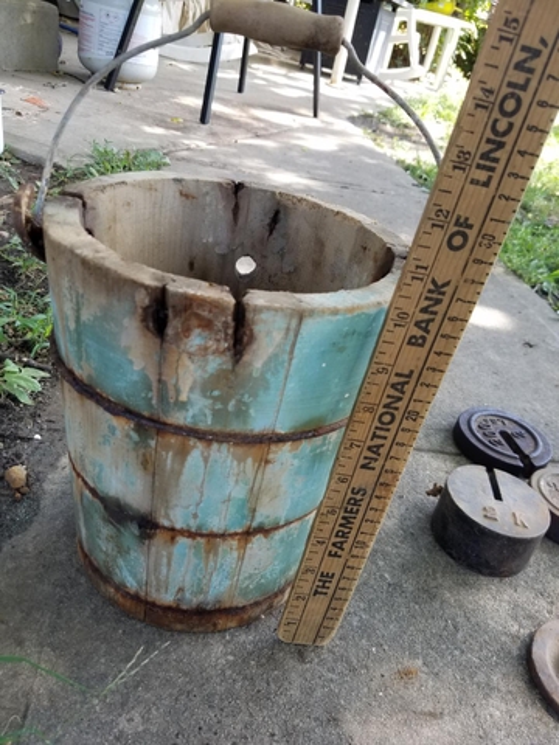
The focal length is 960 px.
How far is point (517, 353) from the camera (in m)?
1.501
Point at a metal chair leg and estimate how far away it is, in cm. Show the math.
Position in the image: (211, 78)
Edge pixels: (204, 123), (219, 34)
Size in pixels = sqrt((219 - 204)^2 + (123 - 34)^2) = 90 px
True size: about 19.6 cm
Distance = focal length * true size / size in pixels = 960 * 19.6 / 90 = 209.1 cm
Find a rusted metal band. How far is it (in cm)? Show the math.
Position in the image: (185, 430)
Edge pixels: (61, 374), (340, 427)
Size in pixels = sqrt((340 - 61)^2 + (427 - 374)^2) = 284 px
True size: about 23.2 cm
Distance = focal length * true size / size in pixels = 960 * 23.2 / 284 = 78.4 cm
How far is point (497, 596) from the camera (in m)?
1.016
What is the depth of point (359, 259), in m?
0.891
